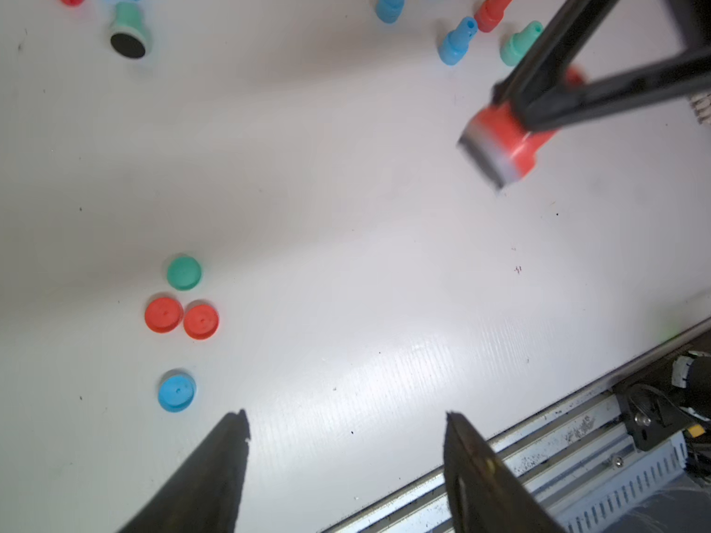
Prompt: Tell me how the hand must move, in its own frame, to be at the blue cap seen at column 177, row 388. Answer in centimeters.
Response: Left 13.3 cm, down 11.3 cm and forward 11.3 cm.

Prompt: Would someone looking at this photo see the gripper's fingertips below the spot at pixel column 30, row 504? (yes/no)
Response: No.

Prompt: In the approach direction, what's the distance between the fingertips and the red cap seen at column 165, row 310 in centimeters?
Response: 14.1 cm.

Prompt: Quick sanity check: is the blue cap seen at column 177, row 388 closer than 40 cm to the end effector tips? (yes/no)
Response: Yes.

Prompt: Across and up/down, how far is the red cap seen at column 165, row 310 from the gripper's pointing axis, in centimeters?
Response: Left 14.3 cm and down 6.3 cm.

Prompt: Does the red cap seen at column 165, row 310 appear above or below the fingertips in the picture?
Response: Above.

